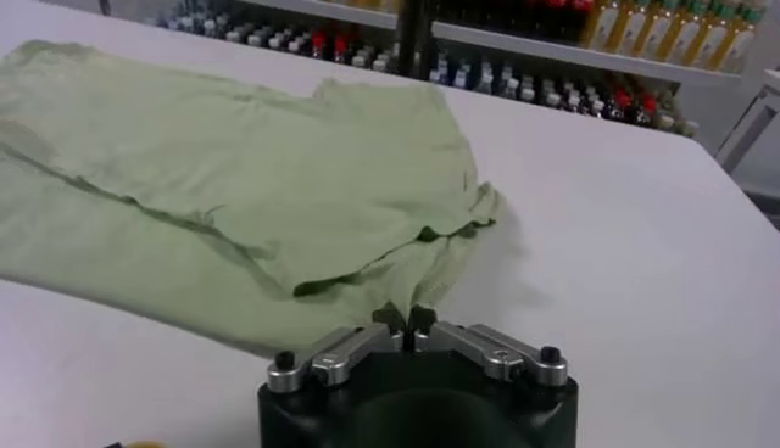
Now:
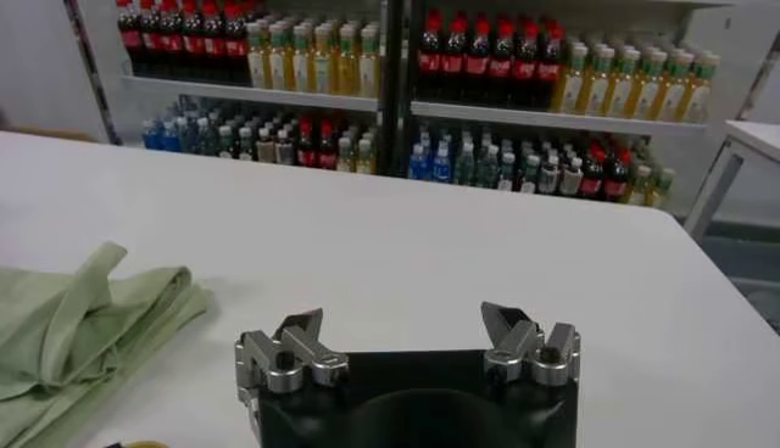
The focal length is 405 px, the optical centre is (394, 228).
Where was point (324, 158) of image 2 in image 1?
hidden
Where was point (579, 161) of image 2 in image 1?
[601, 104]
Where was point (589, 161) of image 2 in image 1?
[610, 106]
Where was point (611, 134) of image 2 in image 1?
[637, 79]
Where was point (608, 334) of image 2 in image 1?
[625, 238]
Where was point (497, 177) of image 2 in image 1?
hidden
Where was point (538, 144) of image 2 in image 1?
[560, 84]
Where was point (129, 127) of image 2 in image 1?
hidden
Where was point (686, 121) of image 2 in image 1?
[722, 69]
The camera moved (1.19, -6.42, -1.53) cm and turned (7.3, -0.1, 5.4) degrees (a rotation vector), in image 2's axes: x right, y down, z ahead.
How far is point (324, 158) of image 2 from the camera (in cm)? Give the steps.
Same point in image 1: hidden, so can't triangulate
Estimated depth ≈ 141.4 cm
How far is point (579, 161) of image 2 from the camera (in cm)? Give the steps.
Same point in image 1: (601, 104)
Lens distortion: small
Corrected for the turn = (601, 104) rotated by (-7.3, 0.1, -5.4) degrees = (585, 140)
Parallax in y = 140 - 161 = -21 px
Pixels from centre = 140 - 228 = -88 px
Depth = (focal length * move down - pixels from centre * move ahead) / parallax = (405 * (-6.42) - (-88) * (-1.53)) / (-21) = (-2600.1 - 134.64) / (-21) = -2734.74 / (-21) = 130.2 cm
